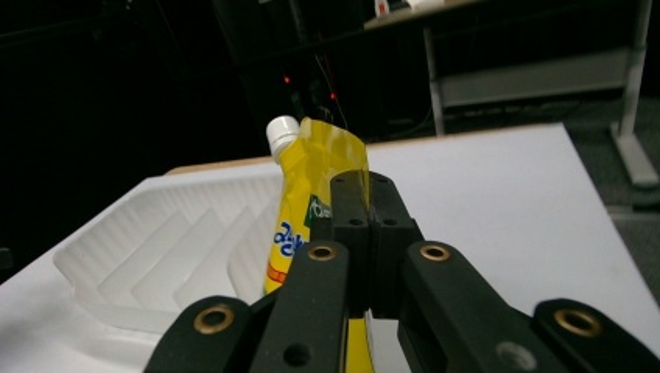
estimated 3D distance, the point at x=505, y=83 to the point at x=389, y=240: 168.7 centimeters.
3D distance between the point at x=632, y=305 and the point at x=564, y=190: 13.7 centimeters.
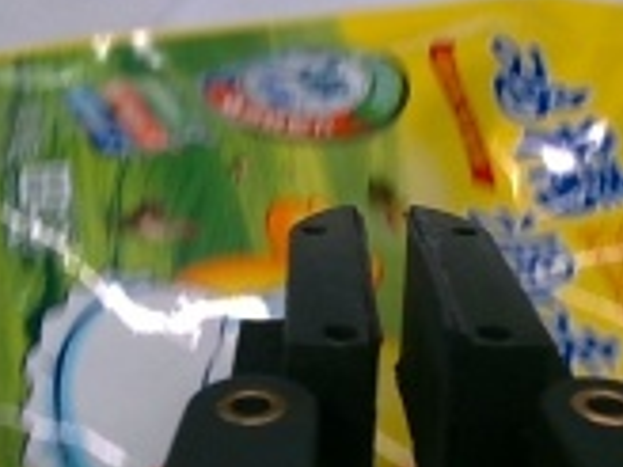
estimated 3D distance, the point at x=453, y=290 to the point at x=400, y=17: 11.2 centimeters.
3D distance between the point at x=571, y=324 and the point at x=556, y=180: 3.3 centimeters.
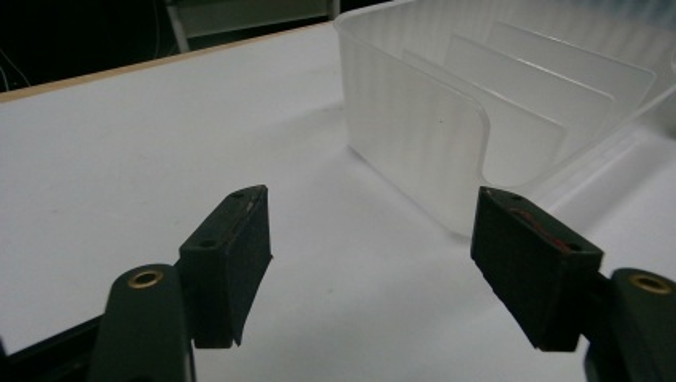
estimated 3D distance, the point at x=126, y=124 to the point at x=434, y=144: 25.6 centimeters.
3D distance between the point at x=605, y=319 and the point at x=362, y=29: 21.4 centimeters.
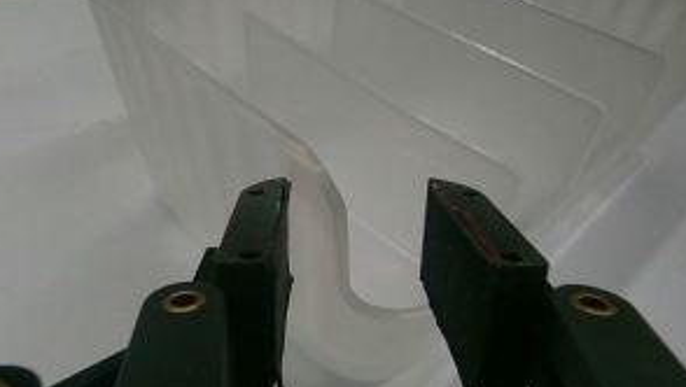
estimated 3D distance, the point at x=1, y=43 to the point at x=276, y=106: 18.9 centimeters.
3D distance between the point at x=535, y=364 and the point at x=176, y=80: 11.7 centimeters.
